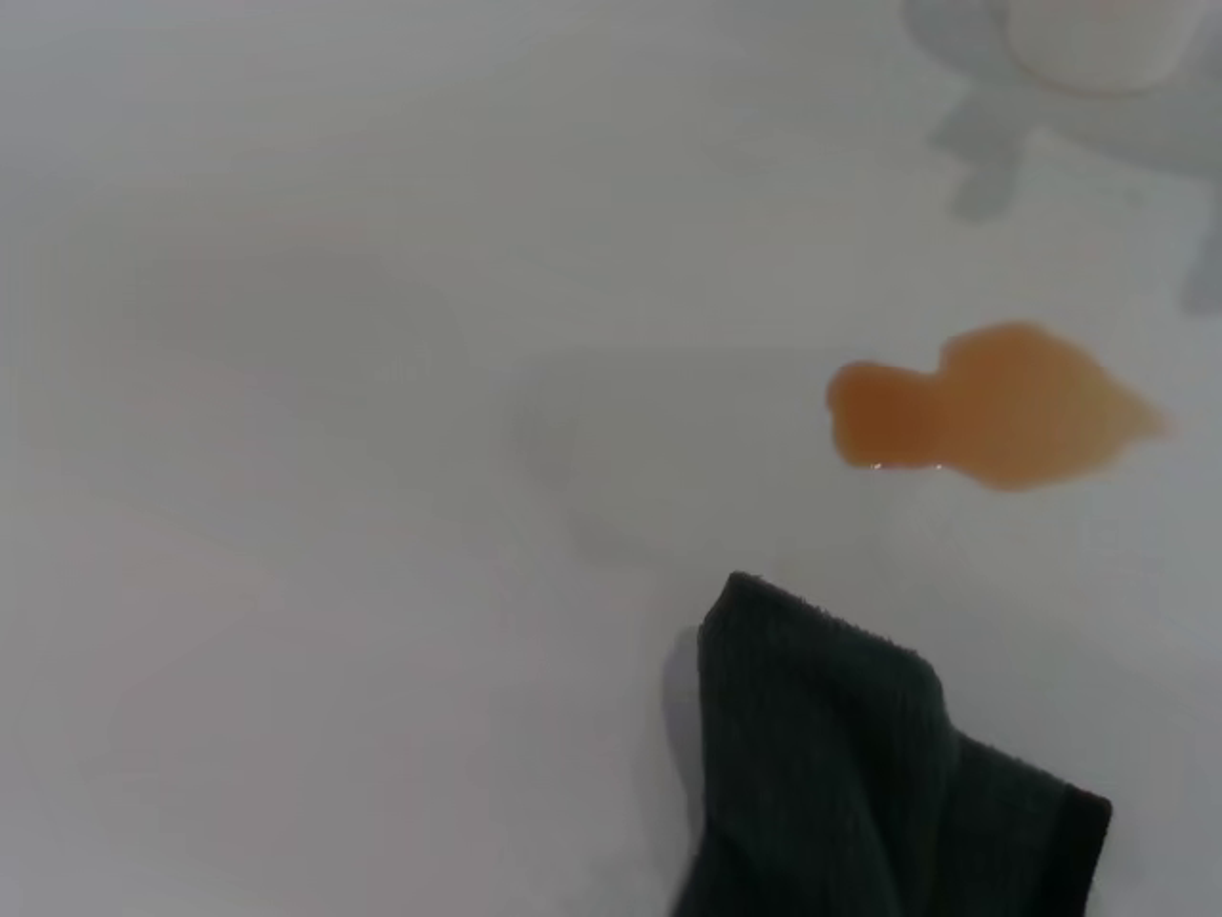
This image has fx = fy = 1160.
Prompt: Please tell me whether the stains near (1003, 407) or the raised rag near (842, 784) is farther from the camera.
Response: The stains.

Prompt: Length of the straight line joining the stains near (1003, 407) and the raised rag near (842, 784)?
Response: 117 mm.

